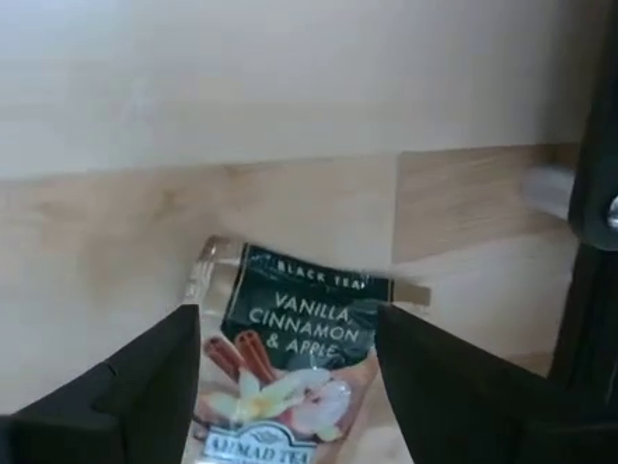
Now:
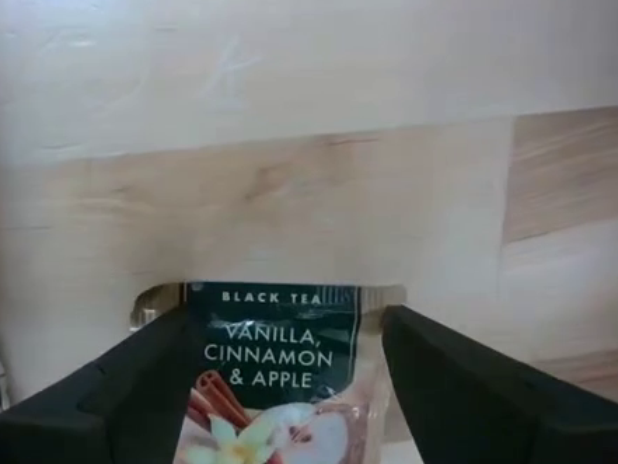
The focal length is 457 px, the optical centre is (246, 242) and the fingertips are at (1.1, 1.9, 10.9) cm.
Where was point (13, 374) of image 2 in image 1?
out of view
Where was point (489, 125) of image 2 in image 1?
[377, 160]
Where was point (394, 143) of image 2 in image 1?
[292, 172]
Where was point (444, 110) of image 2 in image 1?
[338, 145]
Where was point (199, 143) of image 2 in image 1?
[111, 167]
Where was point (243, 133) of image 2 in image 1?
[151, 160]
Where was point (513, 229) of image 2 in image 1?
[402, 251]
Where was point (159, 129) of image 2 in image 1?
[74, 153]
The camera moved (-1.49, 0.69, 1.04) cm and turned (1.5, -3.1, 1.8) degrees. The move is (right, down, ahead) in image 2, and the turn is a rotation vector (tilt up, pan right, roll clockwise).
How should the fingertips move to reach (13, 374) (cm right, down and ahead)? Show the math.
Same point in image 1: out of view, so can't triangulate
Depth ≈ 10.2 cm
Right of the camera = (x − centre x) × depth / focal length = (13 − 246) × 10.2 / 457 = -5.2 cm
Down from the camera = (y − centre y) × depth / focal length = (374 − 242) × 10.2 / 457 = 2.9 cm
From the fingertips = (right, down, depth) − fingertips = (-5.2, 2.9, 10.2) − (1.1, 1.9, 10.9) = (-6.3, 1.0, -0.7) cm
Between the fingers? no
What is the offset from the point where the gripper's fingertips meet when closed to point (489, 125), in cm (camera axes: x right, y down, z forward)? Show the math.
Same point in image 1: (377, 160)
Lens distortion: small
Without the rotation = (377, 160) rotated by (-1.5, 3.1, -1.8) degrees = (401, 166)
Parallax in x = 401 − 489 = -88 px
Pixels from centre = 401 − 246 = 155 px
Depth = (focal length × move right − pixels from centre × move ahead) / parallax = (457 × (-1.49) − 155 × 1.04) / (-88) = (-680.93 − 161.2) / (-88) = -842.13 / (-88) = 9.6 cm
Right of the camera = (x − centre x) × depth / focal length = (489 − 246) × 9.6 / 457 = 5.1 cm
Down from the camera = (y − centre y) × depth / focal length = (125 − 242) × 9.6 / 457 = -2.5 cm
From the fingertips = (right, down, depth) − fingertips = (5.1, -2.5, 9.6) − (1.1, 1.9, 10.9) = (4.0, -4.4, -1.3) cm
Between the fingers? no
